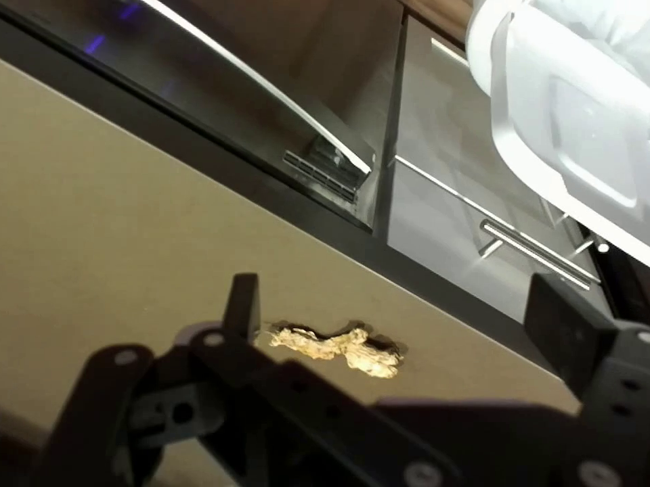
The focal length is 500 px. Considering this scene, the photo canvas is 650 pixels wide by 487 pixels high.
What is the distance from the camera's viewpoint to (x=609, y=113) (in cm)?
57.5

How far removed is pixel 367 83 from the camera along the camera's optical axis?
62.1 cm

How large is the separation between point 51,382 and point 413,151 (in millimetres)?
481

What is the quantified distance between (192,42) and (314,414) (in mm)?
402

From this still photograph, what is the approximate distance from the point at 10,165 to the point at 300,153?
0.723ft

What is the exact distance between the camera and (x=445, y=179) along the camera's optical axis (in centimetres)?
55.1

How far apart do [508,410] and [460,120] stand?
2.146ft

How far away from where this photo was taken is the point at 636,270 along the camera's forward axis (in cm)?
58.3

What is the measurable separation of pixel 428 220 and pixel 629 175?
216mm

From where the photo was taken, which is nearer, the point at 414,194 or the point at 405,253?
the point at 405,253

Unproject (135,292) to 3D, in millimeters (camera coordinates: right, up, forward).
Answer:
(-163, -42, 419)

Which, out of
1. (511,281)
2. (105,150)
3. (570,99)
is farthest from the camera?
(570,99)

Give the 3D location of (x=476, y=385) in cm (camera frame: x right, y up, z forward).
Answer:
(12.5, -11.8, 41.8)

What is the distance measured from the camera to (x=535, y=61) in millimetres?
552

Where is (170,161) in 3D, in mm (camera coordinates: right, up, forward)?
(-104, 55, 330)

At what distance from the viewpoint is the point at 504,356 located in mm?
390

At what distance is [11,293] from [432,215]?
40.4cm

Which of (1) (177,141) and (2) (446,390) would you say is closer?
(1) (177,141)

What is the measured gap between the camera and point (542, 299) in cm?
15.5

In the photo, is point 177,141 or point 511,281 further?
point 511,281

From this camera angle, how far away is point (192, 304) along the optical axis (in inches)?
16.39

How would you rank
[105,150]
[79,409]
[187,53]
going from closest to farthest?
[79,409] < [105,150] < [187,53]

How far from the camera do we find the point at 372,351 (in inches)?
15.39
